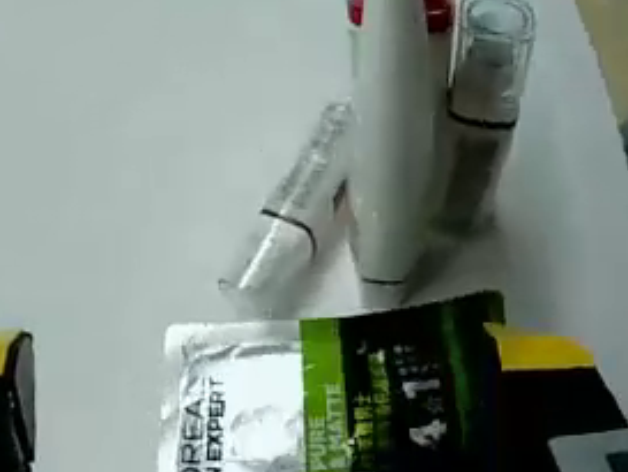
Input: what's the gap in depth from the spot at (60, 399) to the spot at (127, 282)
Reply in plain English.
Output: It's 0.035 m deeper.
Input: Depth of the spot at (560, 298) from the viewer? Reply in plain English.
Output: The spot at (560, 298) sits about 0.221 m away.
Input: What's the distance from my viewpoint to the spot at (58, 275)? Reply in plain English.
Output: Its depth is about 0.247 m.
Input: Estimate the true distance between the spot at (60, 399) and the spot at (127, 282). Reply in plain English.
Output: Just about 0.073 m.
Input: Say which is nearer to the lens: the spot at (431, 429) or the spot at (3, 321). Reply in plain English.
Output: the spot at (431, 429)
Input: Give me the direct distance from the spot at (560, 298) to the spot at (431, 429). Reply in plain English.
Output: Estimated: 0.090 m.
